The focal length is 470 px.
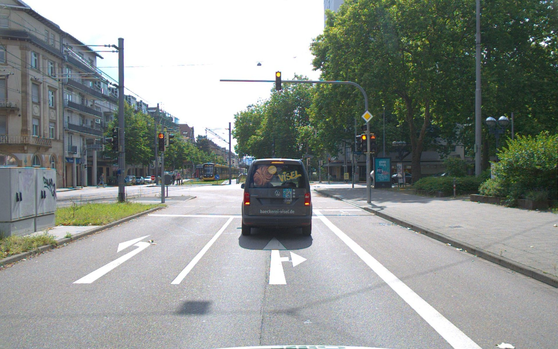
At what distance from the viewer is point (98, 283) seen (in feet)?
21.1

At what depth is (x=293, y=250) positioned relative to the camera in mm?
9309

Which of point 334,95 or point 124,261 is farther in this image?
point 334,95

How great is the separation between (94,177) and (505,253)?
231 feet

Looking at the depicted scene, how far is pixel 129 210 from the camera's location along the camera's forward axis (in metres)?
15.7

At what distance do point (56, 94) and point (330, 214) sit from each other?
50.5m

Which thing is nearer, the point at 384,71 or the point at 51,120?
the point at 384,71

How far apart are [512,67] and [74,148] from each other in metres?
51.9

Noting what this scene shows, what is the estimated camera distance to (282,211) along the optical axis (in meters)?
11.0

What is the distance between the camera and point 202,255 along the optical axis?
8.73 meters

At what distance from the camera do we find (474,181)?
24548mm

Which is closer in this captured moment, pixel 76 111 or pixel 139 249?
pixel 139 249

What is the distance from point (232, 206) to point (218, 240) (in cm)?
1042

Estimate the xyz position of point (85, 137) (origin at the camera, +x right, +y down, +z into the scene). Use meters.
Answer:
(-28.41, -4.70, 67.17)

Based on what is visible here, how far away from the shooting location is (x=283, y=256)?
342 inches

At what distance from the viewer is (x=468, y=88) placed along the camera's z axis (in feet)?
112

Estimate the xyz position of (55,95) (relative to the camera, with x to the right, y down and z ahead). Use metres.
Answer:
(-27.67, -8.85, 56.99)

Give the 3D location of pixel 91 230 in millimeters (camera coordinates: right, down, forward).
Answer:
(-4698, 1361, 11465)

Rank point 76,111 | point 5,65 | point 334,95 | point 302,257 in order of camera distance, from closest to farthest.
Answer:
point 302,257
point 334,95
point 5,65
point 76,111

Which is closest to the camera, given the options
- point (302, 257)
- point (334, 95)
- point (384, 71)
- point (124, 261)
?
point (124, 261)

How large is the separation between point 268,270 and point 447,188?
62.6 feet

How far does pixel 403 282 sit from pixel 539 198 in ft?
37.8

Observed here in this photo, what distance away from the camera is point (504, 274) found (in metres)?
7.27
